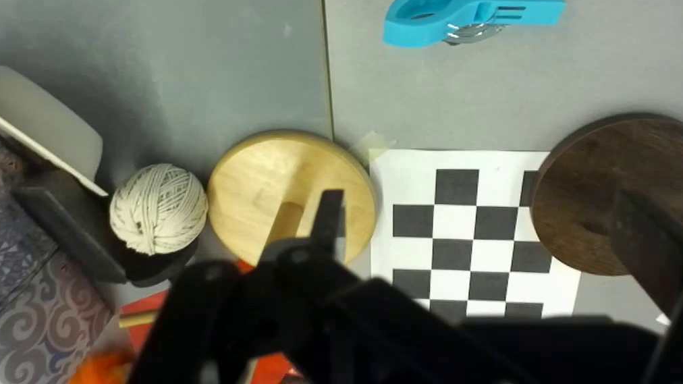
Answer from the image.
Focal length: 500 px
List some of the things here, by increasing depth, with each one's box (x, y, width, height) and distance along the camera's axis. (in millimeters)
1. wooden stick: [119, 310, 39, 19], 338 mm
2. white twine ball: [110, 164, 98, 91], 420 mm
3. light round wooden board: [208, 131, 168, 135], 463 mm
4. checkerboard paper: [371, 150, 209, 172], 493 mm

